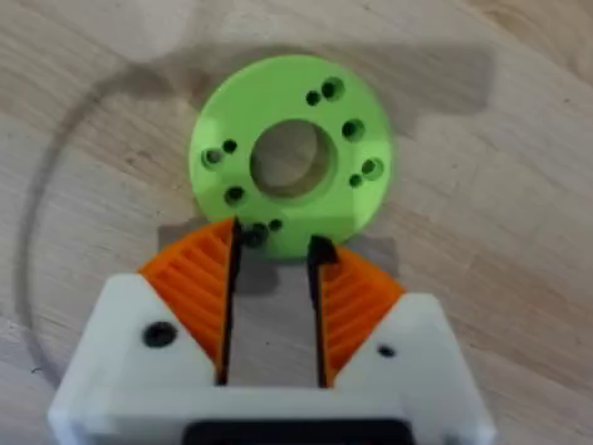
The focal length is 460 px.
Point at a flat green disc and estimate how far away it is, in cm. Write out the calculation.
Location: (235, 126)
Edges: (206, 101), (379, 206)
Apparent size = sqrt((379 - 206)**2 + (206 - 101)**2) = 202 px
True size ~ 8.5 cm
Depth = focal length * true size / apparent size = 460 * 8.5 / 202 = 19.4 cm
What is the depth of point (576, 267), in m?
0.241
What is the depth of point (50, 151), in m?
0.203
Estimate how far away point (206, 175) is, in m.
0.190
